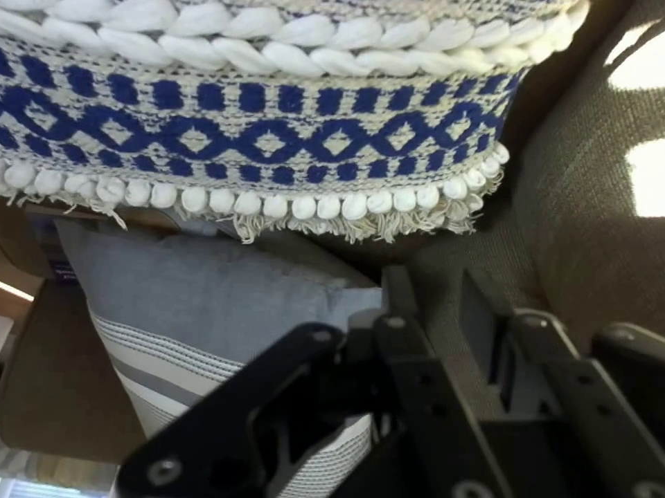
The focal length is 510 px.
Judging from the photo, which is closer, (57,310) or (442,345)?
(442,345)

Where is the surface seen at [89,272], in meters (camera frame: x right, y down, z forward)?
(-0.232, 0.022, 0.489)

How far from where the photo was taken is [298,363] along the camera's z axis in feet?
0.357

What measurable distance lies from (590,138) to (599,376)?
0.317 m

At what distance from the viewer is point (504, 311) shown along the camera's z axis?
0.135 metres

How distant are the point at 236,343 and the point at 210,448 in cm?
35.8

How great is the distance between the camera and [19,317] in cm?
270.2

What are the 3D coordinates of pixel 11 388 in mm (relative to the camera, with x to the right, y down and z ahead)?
(-520, 226, 831)

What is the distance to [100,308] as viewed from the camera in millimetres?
486

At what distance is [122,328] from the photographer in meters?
0.481

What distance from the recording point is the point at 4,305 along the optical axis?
255.2cm

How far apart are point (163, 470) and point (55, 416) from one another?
913 mm

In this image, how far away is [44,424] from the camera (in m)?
0.854

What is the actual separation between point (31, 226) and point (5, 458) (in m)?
3.608

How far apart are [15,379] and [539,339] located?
0.924 metres

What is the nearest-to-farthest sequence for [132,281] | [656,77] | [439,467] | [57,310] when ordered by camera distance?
[439,467] < [656,77] < [132,281] < [57,310]

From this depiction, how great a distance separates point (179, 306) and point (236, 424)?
15.07 inches

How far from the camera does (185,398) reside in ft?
1.590

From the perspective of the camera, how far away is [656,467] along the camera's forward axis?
0.072m

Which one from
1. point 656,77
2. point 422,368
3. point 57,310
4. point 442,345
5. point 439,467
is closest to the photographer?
point 439,467

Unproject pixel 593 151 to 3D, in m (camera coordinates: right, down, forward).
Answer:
(0.186, -0.070, 0.361)

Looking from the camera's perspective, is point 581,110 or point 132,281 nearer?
point 581,110

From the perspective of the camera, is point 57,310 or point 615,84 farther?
point 57,310
